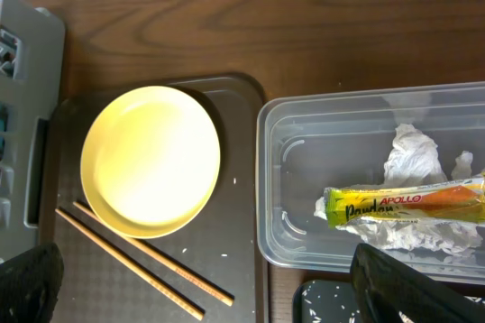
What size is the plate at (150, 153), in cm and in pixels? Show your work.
Real span: about 18.7 cm
Opposite edges: (150, 87), (150, 237)
Apparent span = 237 - 87 = 150 px
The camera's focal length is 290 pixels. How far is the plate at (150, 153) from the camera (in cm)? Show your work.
Depth = focal length * real span / apparent span = 290 * 18.7 / 150 = 36.2 cm
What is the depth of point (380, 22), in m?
0.323
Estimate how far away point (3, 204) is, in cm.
35.9
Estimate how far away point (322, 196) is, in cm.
30.9
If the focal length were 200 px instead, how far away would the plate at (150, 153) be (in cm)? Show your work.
Depth = focal length * real span / apparent span = 200 * 18.7 / 150 = 24.9 cm
